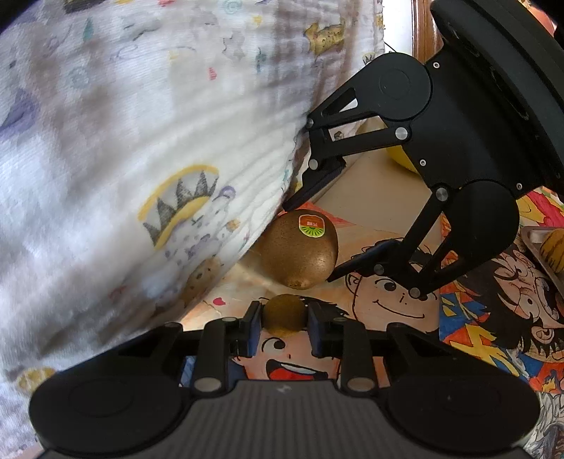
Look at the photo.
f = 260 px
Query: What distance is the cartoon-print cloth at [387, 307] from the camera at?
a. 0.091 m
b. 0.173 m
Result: b. 0.173 m
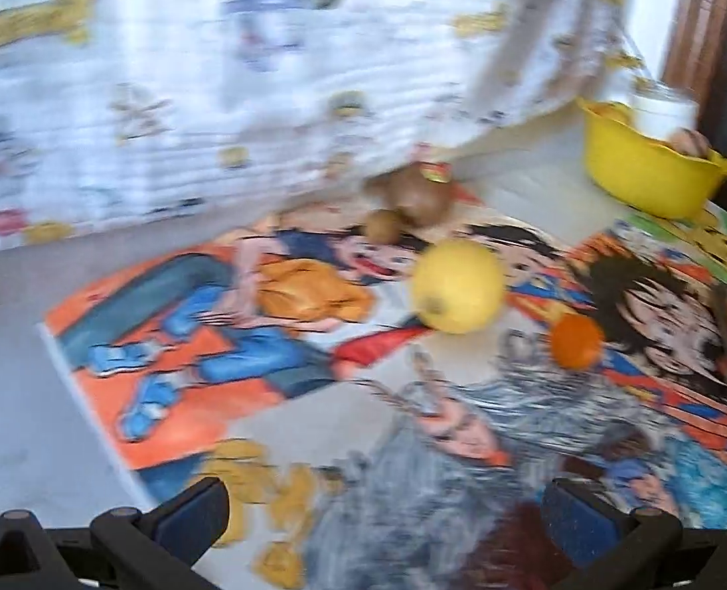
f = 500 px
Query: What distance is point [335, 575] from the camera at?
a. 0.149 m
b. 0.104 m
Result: a. 0.149 m
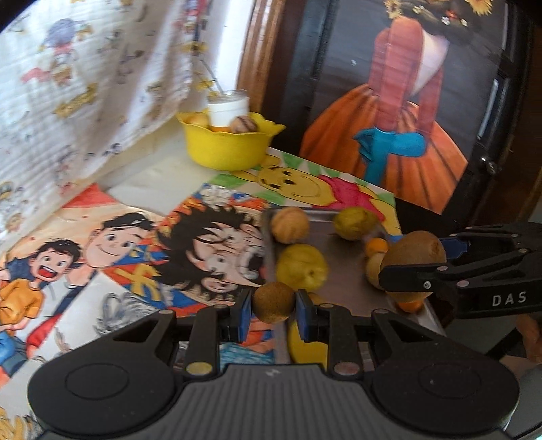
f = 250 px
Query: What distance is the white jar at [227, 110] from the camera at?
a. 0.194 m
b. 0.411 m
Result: b. 0.411 m
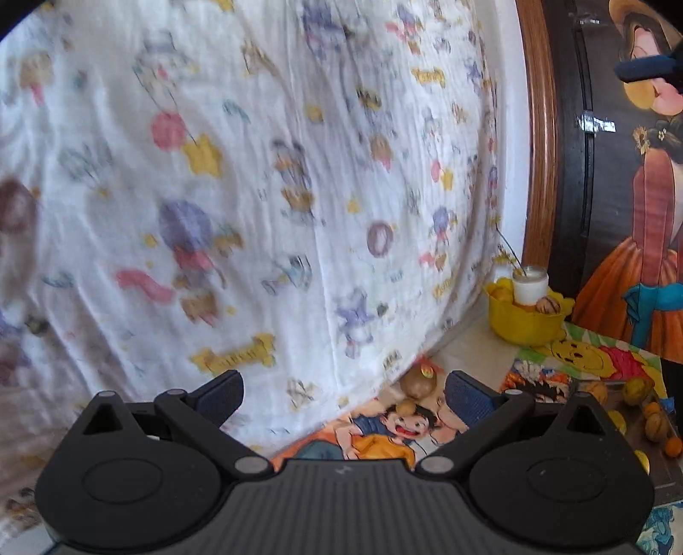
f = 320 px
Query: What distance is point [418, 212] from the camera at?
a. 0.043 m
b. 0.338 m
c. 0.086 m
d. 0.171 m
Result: b. 0.338 m
